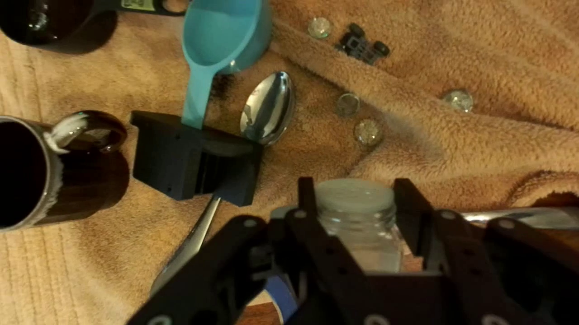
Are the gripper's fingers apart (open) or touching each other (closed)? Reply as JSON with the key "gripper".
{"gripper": "open"}
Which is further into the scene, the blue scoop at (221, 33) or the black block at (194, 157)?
blue scoop
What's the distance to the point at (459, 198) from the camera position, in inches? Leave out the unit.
9
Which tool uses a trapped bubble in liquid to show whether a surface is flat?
A spirit level
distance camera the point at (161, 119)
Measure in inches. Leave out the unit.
9
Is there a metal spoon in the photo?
Yes, there is a metal spoon in the photo.
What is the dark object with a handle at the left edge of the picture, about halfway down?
A dark mug
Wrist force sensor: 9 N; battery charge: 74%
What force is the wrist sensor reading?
The wrist sensor is reading a force of 9 N.
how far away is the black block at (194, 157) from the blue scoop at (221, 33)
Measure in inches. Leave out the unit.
4
